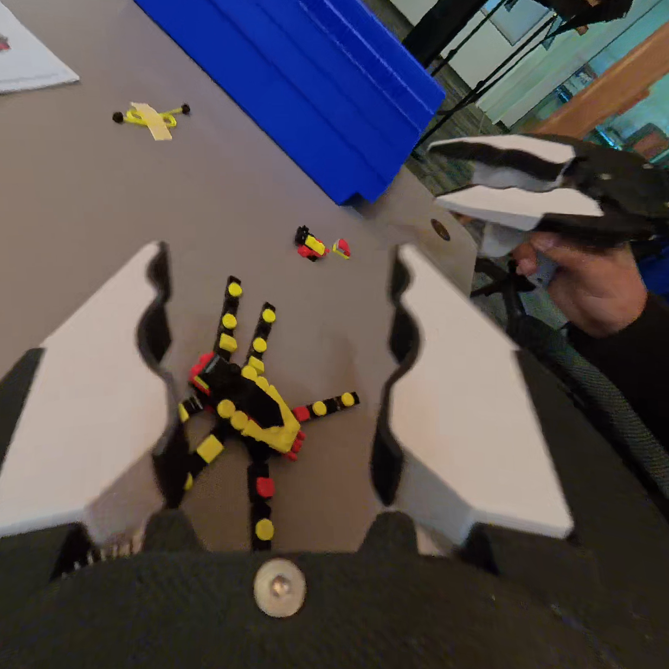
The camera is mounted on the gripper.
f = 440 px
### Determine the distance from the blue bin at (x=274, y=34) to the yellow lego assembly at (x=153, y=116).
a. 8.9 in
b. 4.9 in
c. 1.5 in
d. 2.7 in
b. 4.9 in

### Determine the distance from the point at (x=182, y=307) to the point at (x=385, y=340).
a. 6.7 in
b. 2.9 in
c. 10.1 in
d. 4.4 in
a. 6.7 in

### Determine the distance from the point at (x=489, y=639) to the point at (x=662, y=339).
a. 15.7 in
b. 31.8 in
a. 15.7 in

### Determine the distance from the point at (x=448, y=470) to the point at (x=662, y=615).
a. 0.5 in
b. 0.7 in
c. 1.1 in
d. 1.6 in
c. 1.1 in

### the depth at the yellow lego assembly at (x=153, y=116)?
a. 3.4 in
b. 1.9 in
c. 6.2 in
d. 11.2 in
d. 11.2 in

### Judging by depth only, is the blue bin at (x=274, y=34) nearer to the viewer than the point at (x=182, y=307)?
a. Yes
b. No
b. No

